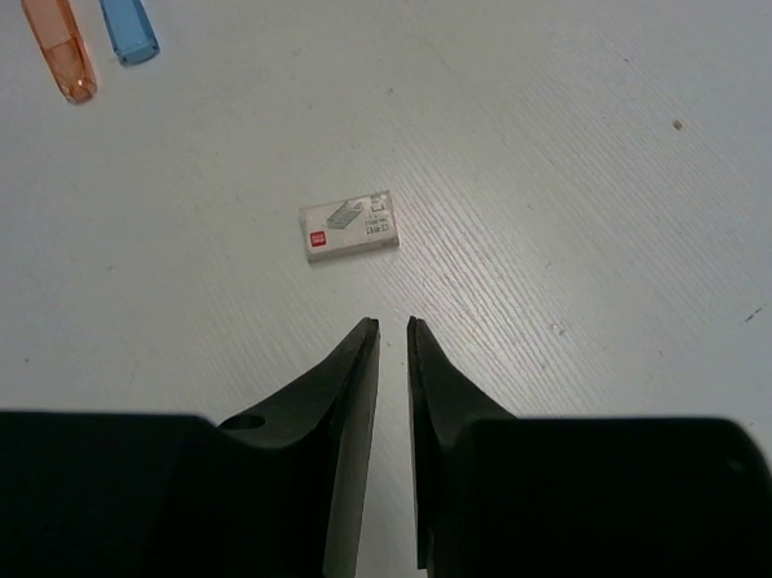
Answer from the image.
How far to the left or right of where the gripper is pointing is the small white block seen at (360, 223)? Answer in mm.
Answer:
left 26 mm
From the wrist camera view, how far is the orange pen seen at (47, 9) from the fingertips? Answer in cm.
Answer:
35.7 cm
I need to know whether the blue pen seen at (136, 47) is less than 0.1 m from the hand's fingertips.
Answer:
no
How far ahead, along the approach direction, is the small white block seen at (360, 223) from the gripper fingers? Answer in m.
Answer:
0.129 m
